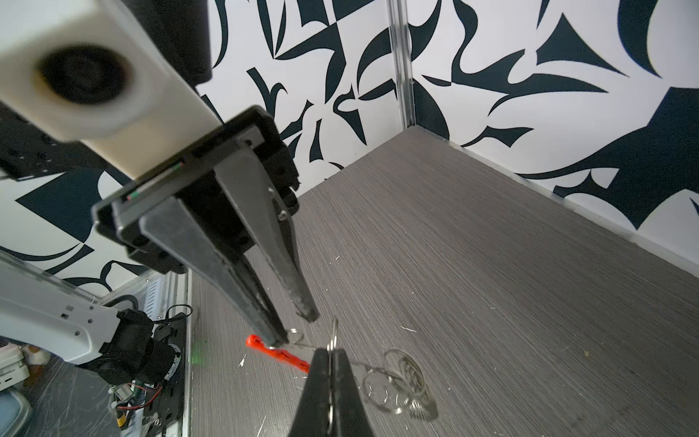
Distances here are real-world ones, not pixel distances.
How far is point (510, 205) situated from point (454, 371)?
297 mm

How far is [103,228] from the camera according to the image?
0.381 ft

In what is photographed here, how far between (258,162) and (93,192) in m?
0.65

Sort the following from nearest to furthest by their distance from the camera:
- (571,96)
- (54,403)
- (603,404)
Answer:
(603,404) < (571,96) < (54,403)

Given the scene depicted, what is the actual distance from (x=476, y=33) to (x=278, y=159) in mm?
508

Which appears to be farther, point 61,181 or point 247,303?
point 61,181

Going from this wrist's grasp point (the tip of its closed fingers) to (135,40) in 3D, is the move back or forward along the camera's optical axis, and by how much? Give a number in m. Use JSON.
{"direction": "back", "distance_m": 0.025}

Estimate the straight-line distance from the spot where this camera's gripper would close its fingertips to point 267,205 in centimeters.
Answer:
6.8

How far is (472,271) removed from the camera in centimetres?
39.6

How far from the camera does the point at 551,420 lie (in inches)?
10.59

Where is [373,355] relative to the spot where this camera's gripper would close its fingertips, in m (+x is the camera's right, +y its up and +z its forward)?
(0.062, -0.139, 0.274)

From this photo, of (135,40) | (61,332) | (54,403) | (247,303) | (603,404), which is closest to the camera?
(135,40)

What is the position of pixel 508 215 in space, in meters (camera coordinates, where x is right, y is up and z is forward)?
(0.314, 0.010, 0.437)

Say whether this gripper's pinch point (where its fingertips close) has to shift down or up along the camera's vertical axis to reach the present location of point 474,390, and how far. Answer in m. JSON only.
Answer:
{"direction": "down", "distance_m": 0.147}

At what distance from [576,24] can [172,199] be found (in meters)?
0.51

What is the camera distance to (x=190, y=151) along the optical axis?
124 millimetres

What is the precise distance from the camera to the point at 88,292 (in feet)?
2.17

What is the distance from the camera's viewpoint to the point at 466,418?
292mm

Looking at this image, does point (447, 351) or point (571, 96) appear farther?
point (571, 96)

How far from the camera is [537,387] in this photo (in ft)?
0.95

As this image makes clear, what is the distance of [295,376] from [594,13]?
2.022 feet

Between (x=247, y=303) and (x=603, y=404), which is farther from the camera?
(x=603, y=404)

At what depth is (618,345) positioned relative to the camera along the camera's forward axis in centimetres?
28.9

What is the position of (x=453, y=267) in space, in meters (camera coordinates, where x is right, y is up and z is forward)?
(0.203, -0.073, 0.411)

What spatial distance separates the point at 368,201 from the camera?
57.6 centimetres

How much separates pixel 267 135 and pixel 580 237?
1.593ft

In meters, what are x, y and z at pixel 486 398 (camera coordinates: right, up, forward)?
(0.187, -0.202, 0.297)
